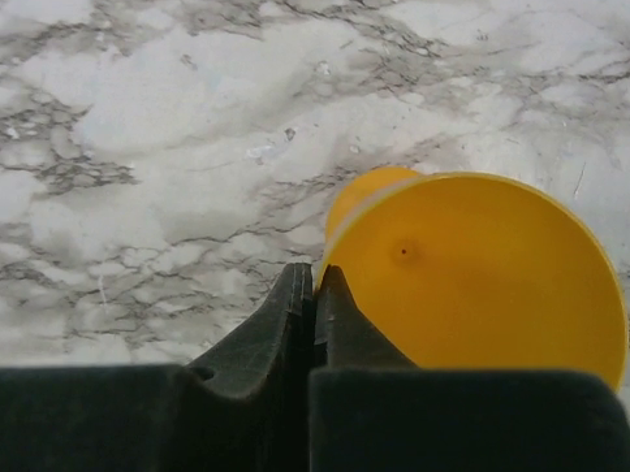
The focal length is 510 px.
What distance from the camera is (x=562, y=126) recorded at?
11.60 inches

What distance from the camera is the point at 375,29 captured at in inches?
11.98

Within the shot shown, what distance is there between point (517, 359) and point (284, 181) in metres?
0.185

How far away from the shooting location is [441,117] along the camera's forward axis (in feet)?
0.996

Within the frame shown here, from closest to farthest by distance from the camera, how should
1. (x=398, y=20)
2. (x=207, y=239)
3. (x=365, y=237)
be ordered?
(x=365, y=237)
(x=398, y=20)
(x=207, y=239)

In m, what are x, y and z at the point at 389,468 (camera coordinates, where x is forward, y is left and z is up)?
(0.029, -0.004, -0.013)

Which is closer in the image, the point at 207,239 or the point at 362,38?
the point at 362,38

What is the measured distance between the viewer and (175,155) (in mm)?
327

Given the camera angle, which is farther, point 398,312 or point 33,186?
point 33,186

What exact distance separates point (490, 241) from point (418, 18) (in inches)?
7.03

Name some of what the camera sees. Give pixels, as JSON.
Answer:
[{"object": "glass", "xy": [477, 272]}]

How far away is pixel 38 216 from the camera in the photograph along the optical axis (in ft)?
1.122

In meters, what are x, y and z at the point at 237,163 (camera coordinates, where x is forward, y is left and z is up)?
(0.322, 0.048, 0.046)

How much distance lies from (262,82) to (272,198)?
0.238 ft

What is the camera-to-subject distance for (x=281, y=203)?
320 millimetres

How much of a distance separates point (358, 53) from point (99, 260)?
21.3 centimetres

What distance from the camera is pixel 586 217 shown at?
0.977 feet

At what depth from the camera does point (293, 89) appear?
1.029ft
